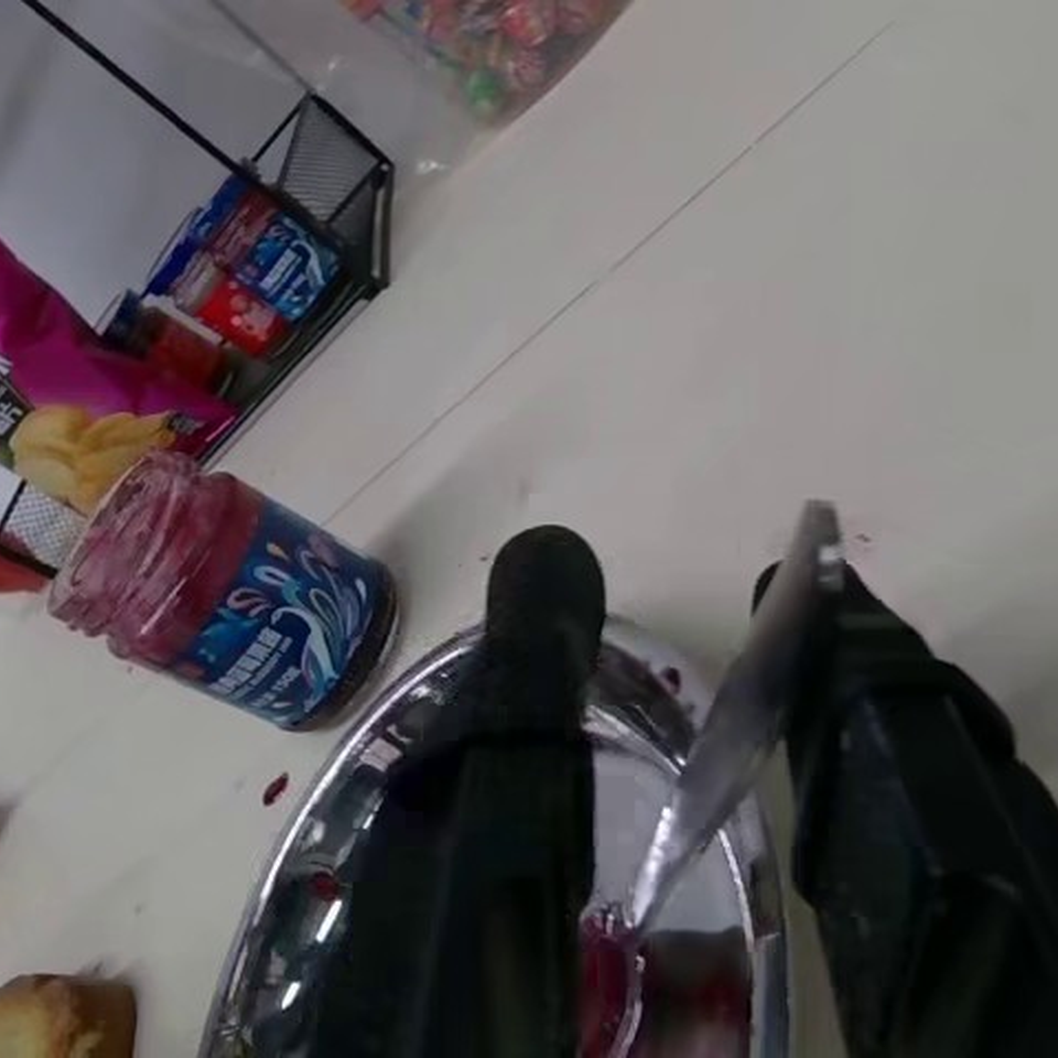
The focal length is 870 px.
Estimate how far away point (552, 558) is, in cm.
9.5
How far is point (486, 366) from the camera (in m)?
0.341
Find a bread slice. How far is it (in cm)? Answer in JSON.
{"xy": [34, 1015], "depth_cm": 27.4}
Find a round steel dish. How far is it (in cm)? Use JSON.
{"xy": [651, 699], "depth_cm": 14.7}
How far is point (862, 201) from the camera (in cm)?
23.3
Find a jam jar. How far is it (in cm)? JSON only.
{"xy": [210, 585], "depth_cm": 23.5}
